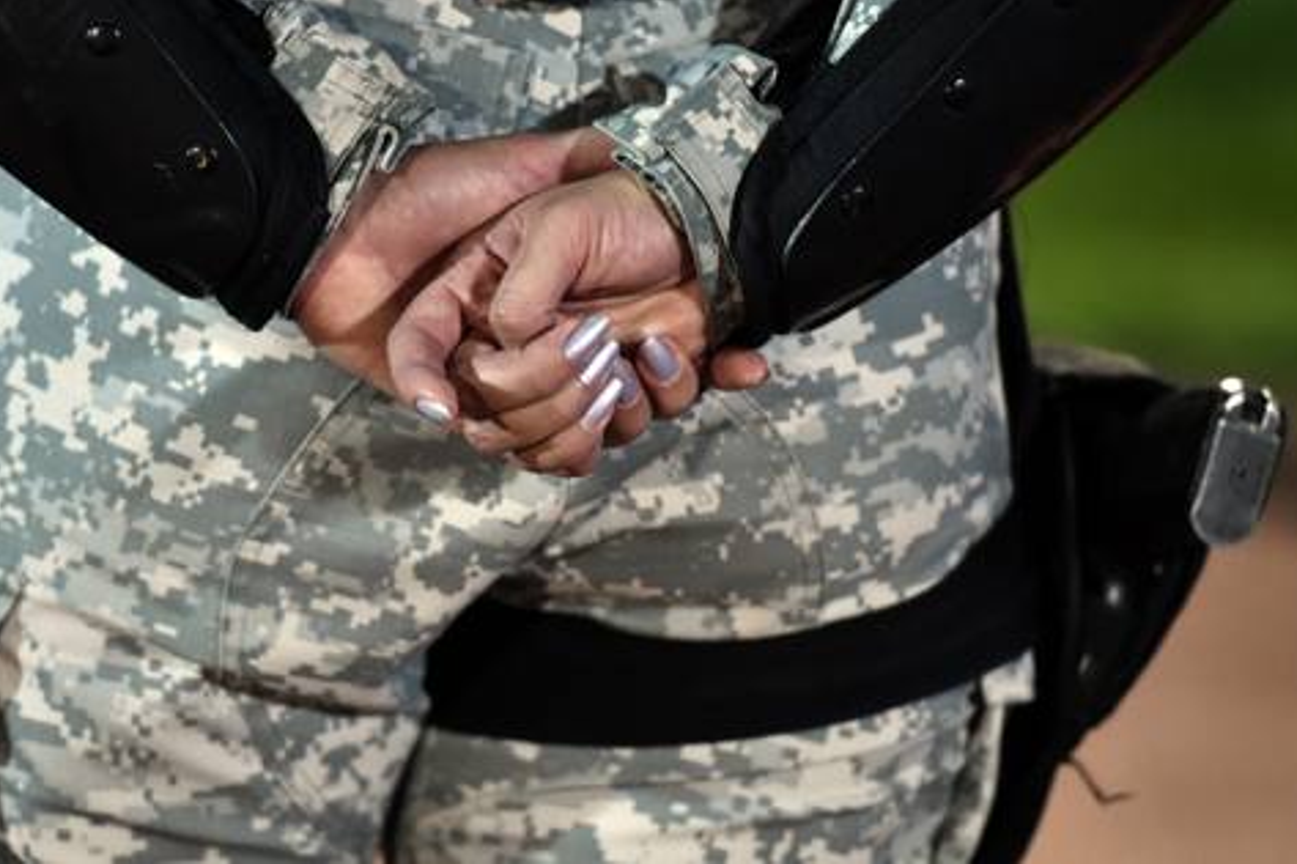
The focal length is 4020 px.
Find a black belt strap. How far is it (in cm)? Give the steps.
Pixel: (730, 676)
Endpoints: (434, 703), (1032, 626)
Size in pixels = √((1032 - 434)² + (703 - 626)²) = 603 px
Actual size ≈ 22.0 cm
Distance = focal length · actual size / size in pixels = 4020 · 22.0 / 603 = 146.7 cm
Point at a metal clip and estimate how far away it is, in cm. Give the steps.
Pixel: (1238, 464)
Endpoints: (1216, 544), (1257, 390)
Size in pixels = √((1257 - 1216)² + (544 - 390)²) = 159 px
Actual size ≈ 6.0 cm
Distance = focal length · actual size / size in pixels = 4020 · 6.0 / 159 = 151.7 cm
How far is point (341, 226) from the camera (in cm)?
131.4
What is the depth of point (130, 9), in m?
1.280
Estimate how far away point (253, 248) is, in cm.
129.6
